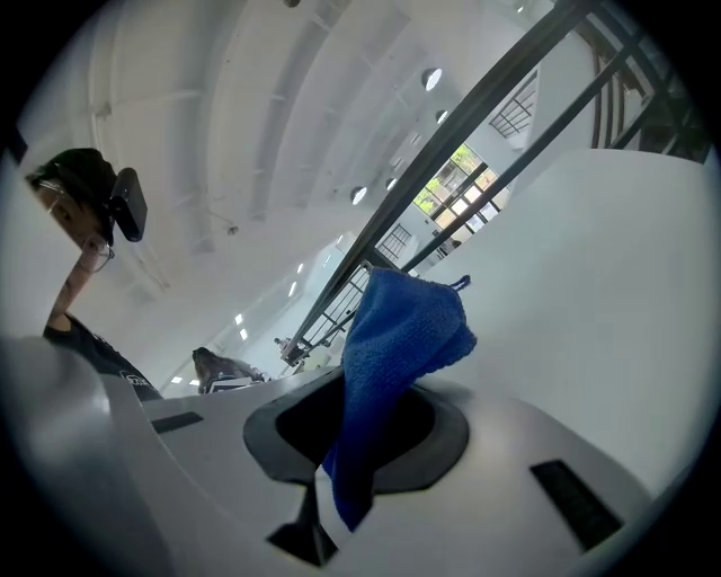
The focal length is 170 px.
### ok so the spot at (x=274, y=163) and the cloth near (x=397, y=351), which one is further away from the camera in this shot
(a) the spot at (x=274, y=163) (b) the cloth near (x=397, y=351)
(a) the spot at (x=274, y=163)

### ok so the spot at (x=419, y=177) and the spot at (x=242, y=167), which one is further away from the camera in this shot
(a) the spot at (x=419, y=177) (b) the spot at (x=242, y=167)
(b) the spot at (x=242, y=167)

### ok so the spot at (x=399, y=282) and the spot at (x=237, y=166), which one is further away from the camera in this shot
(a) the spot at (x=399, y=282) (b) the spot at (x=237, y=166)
(b) the spot at (x=237, y=166)

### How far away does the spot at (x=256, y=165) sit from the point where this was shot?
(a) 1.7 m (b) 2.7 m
(b) 2.7 m

